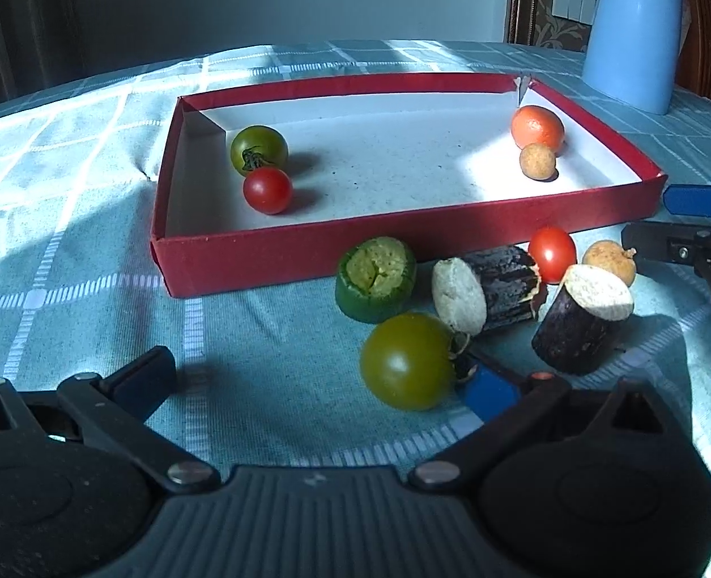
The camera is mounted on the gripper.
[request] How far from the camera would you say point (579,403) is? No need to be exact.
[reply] approximately 9 cm
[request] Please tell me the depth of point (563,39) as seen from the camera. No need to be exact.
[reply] approximately 88 cm
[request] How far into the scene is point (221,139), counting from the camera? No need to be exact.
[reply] approximately 29 cm
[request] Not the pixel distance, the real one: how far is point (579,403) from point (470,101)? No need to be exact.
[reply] approximately 33 cm
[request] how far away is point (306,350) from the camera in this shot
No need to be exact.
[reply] approximately 17 cm
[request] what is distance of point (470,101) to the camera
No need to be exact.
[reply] approximately 35 cm
